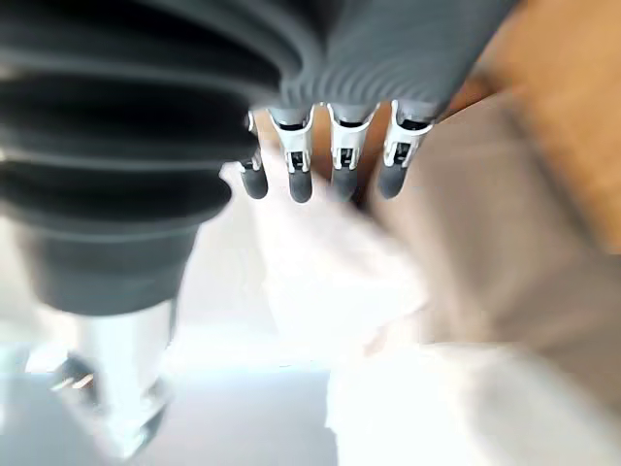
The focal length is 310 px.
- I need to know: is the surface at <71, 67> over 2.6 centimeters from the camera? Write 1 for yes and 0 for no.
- 1
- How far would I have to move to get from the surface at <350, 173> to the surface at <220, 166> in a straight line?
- Best guess: 12.3 centimeters.
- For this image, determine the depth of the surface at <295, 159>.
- Around 15.9 centimeters.
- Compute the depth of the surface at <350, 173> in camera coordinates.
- Roughly 18.0 centimeters from the viewpoint.
